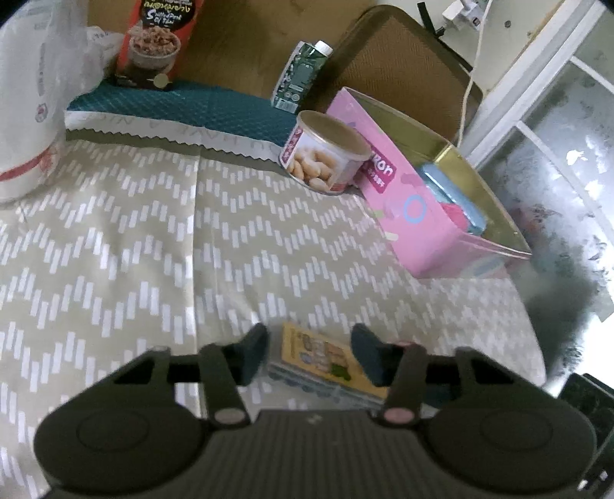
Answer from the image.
1. Measure the width of the nut can at x=327, y=154 from the image. [cm] Tell me briefly.
About 7.7 centimeters, judging by the image.
2. Give me the range from the camera to the pink box at x=418, y=200. [cm] Tell me briefly.
26.0 centimeters from the camera.
